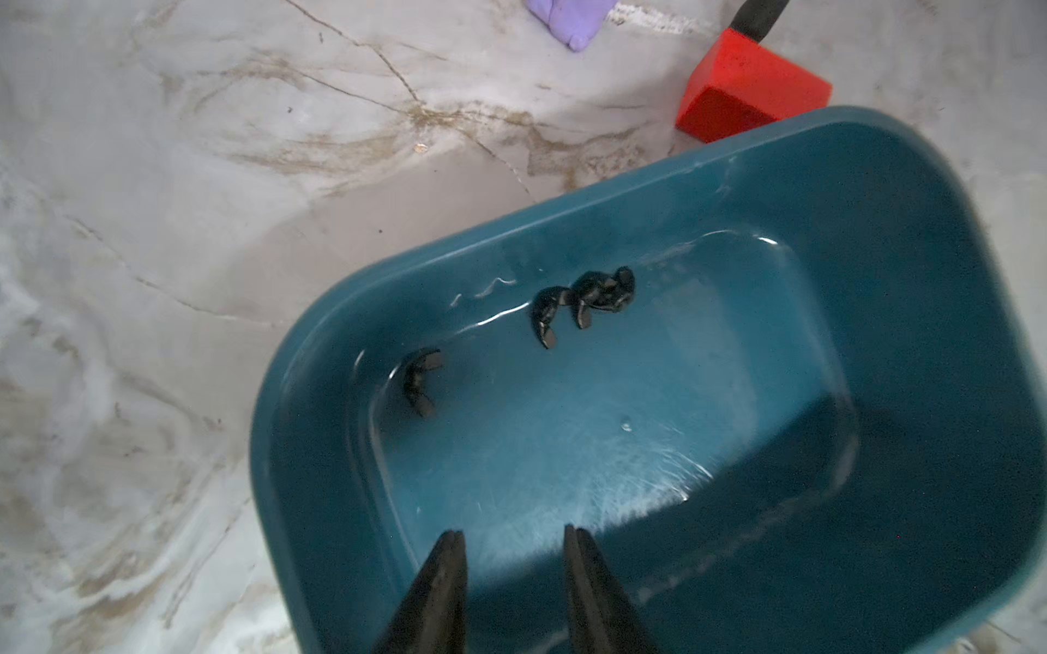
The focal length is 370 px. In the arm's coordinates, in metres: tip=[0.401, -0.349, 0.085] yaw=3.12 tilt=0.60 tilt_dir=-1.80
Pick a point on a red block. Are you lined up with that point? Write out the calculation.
Red block: pixel (750, 89)
Spot straight below the gripper: (496, 485)
Error right in the picture ≈ 0.109 m
Error up in the picture ≈ 0.159 m
Picture right, in the arm's axes = (cos(yaw), sin(yaw)) = (cos(3.12), sin(3.12)) = (-1.000, 0.022)
Picture up, in the arm's axes = (-sin(yaw), cos(yaw)) = (-0.022, -1.000)
Move = error right · picture right + error up · picture up = 0.109 · (-1.000, 0.022) + 0.159 · (-0.022, -1.000) = (-0.112, -0.157) m
Goal = tip + move = (0.401, -0.349) + (-0.112, -0.157) = (0.289, -0.506) m
Distance to move = √((-0.112)² + (-0.157)²) = 0.193 m
Lined up (within 0.02 m)? 0.193 ≥ 0.02, so no
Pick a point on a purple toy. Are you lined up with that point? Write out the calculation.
Purple toy: pixel (572, 28)
Spot straight below the gripper: (496, 485)
Error right in the picture ≈ 0.034 m
Error up in the picture ≈ 0.194 m
Picture right, in the arm's axes = (cos(yaw), sin(yaw)) = (cos(3.12), sin(3.12)) = (-1.000, 0.022)
Picture up, in the arm's axes = (-sin(yaw), cos(yaw)) = (-0.022, -1.000)
Move = error right · picture right + error up · picture up = 0.034 · (-1.000, 0.022) + 0.194 · (-0.022, -1.000) = (-0.038, -0.193) m
Goal = tip + move = (0.401, -0.349) + (-0.038, -0.193) = (0.363, -0.542) m
Distance to move = √((-0.038)² + (-0.193)²) = 0.197 m
Lined up (within 0.02 m)? 0.197 ≥ 0.02, so no
